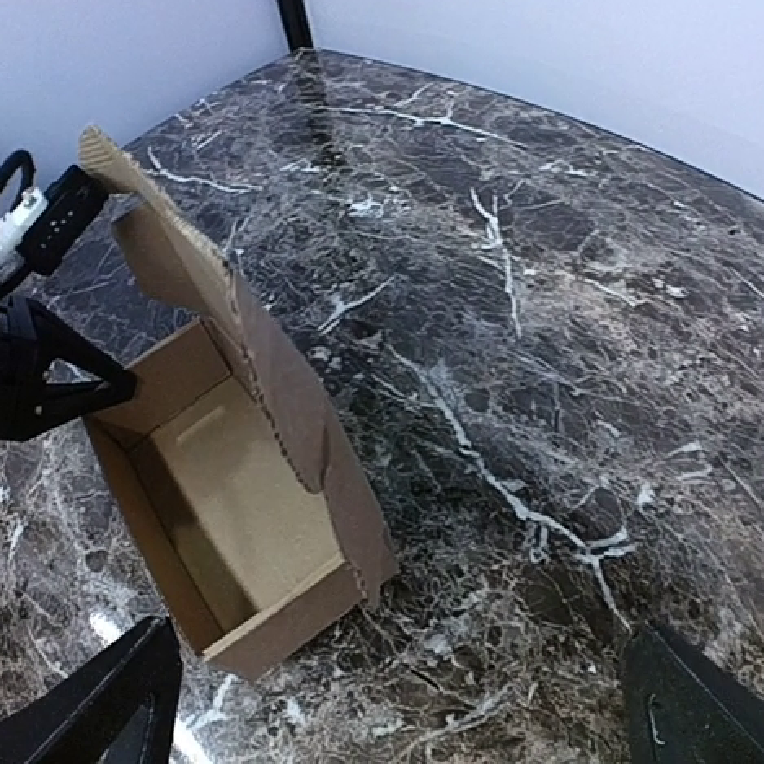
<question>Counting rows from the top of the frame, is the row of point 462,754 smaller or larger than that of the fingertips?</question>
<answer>The row number is larger for point 462,754.</answer>
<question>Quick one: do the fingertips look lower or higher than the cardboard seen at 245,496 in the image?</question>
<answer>In the image, the fingertips appear lower than the cardboard seen at 245,496.</answer>
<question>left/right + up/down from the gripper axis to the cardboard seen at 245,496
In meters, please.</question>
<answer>Move the gripper 0.088 m left and 0.102 m down.</answer>
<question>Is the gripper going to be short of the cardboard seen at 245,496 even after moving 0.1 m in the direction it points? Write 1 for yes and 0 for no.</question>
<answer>1</answer>
